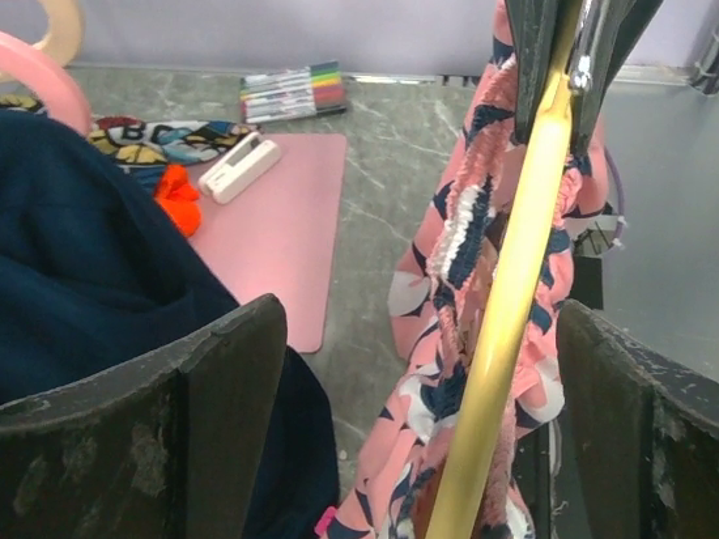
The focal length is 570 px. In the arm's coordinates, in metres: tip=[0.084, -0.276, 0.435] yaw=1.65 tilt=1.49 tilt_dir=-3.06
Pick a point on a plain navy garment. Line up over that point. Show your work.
Plain navy garment: at (54, 280)
Spot straight below the gripper: (442, 534)
Error right in the picture ≈ -0.158 m
Error up in the picture ≈ 0.047 m
Picture right, in the arm's axes = (cos(yaw), sin(yaw)) = (cos(1.65), sin(1.65)) = (-0.079, 0.997)
Picture up, in the arm's axes = (-sin(yaw), cos(yaw)) = (-0.997, -0.079)
Move = error right × picture right + error up × picture up = -0.158 × (-0.079, 0.997) + 0.047 × (-0.997, -0.079) = (-0.034, -0.161) m
Goal = tip + move = (0.084, -0.276) + (-0.034, -0.161) = (0.050, -0.437) m
Distance to move = √((-0.034)² + (-0.161)²) = 0.165 m
Lined up already (within 0.02 m)? 0.165 ≥ 0.02, so no
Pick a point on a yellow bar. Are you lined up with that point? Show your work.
Yellow bar: at (549, 139)
Spot straight below the gripper: (442, 534)
Error right in the picture ≈ 0.035 m
Error up in the picture ≈ 0.042 m
Picture right, in the arm's axes = (cos(yaw), sin(yaw)) = (cos(1.65), sin(1.65)) = (-0.079, 0.997)
Picture up, in the arm's axes = (-sin(yaw), cos(yaw)) = (-0.997, -0.079)
Move = error right × picture right + error up × picture up = 0.035 × (-0.079, 0.997) + 0.042 × (-0.997, -0.079) = (-0.045, 0.032) m
Goal = tip + move = (0.084, -0.276) + (-0.045, 0.032) = (0.039, -0.244) m
Distance to move = √((-0.045)² + 0.032²) = 0.055 m
Lined up (within 0.02 m)? 0.055 ≥ 0.02, so no
